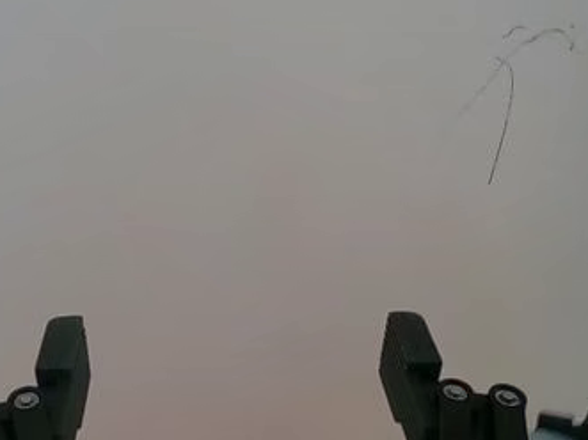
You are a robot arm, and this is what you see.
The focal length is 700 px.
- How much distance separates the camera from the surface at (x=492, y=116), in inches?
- Roughly 23.5 inches.
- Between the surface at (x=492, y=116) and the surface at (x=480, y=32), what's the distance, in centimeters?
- About 6.9 centimeters apart.
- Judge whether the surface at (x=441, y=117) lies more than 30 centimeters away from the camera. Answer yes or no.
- yes
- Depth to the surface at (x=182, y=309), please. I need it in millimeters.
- Approximately 451 millimeters.
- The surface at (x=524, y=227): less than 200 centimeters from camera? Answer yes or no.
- yes
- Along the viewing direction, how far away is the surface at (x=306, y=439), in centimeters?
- The surface at (x=306, y=439) sits about 54.0 centimeters away.
